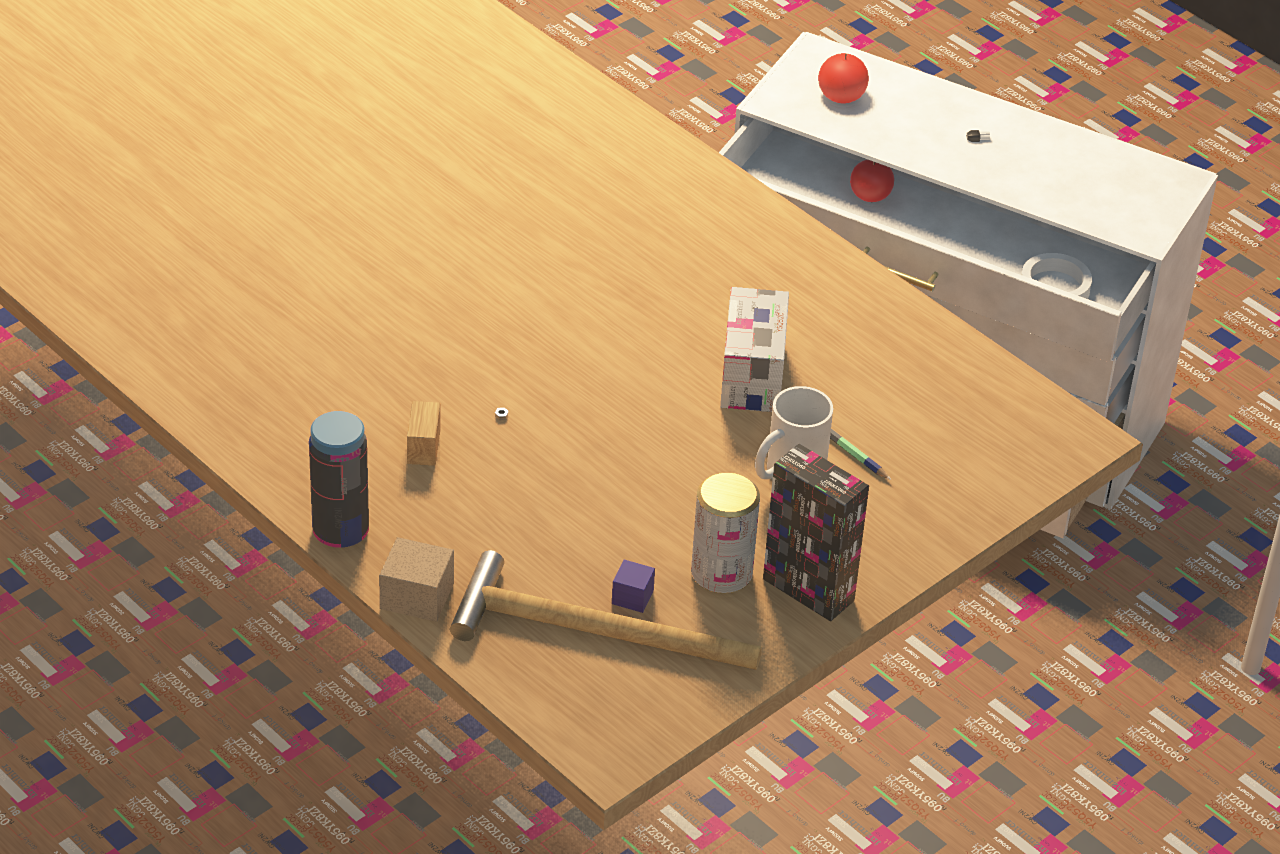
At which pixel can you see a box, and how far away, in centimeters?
(815,531), 321.5 centimeters

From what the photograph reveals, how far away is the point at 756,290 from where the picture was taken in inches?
139.46

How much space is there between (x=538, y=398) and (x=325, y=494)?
342mm

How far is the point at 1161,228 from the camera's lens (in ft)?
14.406

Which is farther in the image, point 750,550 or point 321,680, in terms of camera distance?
point 321,680

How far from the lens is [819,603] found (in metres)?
3.274

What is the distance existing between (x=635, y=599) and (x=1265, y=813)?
1351 millimetres

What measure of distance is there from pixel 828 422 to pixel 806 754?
1.026 m

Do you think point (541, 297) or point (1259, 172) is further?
point (1259, 172)

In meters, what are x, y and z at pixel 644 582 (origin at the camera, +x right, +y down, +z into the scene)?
(0.005, 0.163, 3.261)

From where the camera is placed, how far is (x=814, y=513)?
320.1 cm

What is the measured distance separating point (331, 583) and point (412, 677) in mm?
1075

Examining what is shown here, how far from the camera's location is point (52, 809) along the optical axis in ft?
13.661

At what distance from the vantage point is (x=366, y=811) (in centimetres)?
418.4

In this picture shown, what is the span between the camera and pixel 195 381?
11.517 ft

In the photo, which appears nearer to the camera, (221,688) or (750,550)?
(750,550)

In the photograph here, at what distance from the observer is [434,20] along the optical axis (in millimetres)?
4035

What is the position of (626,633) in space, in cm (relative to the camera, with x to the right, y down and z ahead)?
(-1.4, 21.5, 322.9)

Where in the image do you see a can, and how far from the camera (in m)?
[725, 532], 3.235 m
